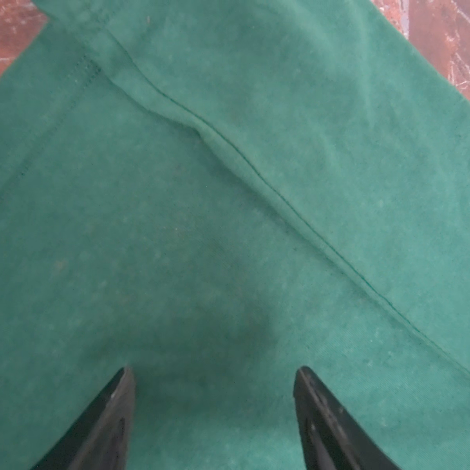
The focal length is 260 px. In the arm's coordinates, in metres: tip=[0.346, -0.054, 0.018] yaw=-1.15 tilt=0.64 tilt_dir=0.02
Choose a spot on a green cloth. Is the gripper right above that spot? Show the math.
Green cloth: pixel (219, 198)
Going straight down, the gripper lands at: (205, 376)
Offset right in the picture ~ 0.005 m
Offset up in the picture ~ 0.065 m
Picture right, in the arm's axes = (cos(yaw), sin(yaw)) = (cos(-1.15), sin(-1.15)) = (0.408, -0.913)
Picture up, in the arm's axes = (-sin(yaw), cos(yaw)) = (0.913, 0.408)
Move = offset right * picture right + offset up * picture up = 0.005 * (0.408, -0.913) + 0.065 * (0.913, 0.408) = (0.061, 0.022) m
Goal = tip + move = (0.346, -0.054) + (0.061, 0.022) = (0.407, -0.032) m
Distance to move = sqrt(0.061**2 + 0.022**2) = 0.065 m
Lined up (within 0.02 m)? 0.065 >= 0.02, so no
